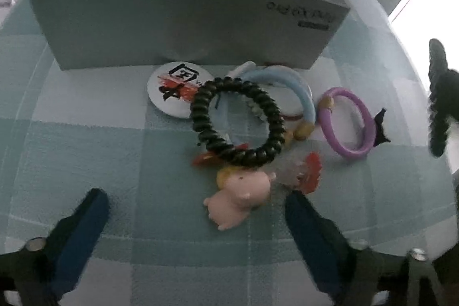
In the photo, does the pink pig charm lie right or left of the round white badge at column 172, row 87?
A: right
B: left
A: right
Which vertical direction in the frame gets the round white badge over to the pink pig charm?
A: up
B: down
B: down
